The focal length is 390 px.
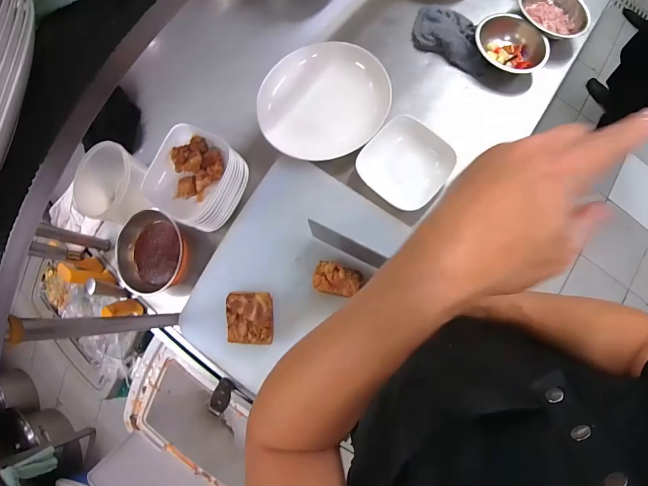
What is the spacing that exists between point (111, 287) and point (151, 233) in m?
0.134

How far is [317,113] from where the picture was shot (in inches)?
26.98

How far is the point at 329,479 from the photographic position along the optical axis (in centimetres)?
28.6

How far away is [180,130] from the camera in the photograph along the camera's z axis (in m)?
0.649

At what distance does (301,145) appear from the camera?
0.684 m

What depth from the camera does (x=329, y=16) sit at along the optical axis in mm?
799

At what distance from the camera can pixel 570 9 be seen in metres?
0.649

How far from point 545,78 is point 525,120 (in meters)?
0.116

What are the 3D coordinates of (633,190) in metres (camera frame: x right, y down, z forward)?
(1.421, -0.261, 1.390)

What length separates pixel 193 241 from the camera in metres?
0.769

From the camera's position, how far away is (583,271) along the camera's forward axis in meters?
1.377

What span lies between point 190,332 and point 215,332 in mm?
54

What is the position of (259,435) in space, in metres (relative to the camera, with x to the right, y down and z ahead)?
(-0.062, 0.157, 0.297)

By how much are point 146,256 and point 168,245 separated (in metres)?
0.055

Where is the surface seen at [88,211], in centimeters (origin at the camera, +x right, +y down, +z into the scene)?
(-55.6, -6.9, 78.2)

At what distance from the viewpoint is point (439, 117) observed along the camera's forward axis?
0.706 meters
